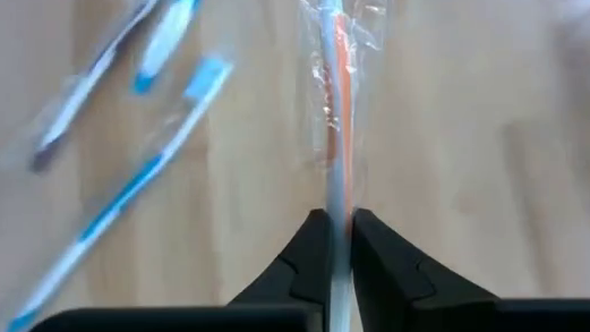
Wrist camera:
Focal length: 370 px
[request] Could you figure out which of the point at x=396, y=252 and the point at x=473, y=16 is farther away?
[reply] The point at x=473, y=16.
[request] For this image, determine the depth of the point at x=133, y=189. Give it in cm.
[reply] About 20.7cm.
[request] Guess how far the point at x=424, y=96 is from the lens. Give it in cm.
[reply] About 22.1cm.
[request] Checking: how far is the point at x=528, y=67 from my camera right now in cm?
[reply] About 22.5cm.
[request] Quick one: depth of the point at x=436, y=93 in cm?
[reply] About 22.1cm.
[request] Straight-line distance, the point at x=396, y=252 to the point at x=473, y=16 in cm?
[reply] About 21.5cm.
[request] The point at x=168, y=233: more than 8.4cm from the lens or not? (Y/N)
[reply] Y.
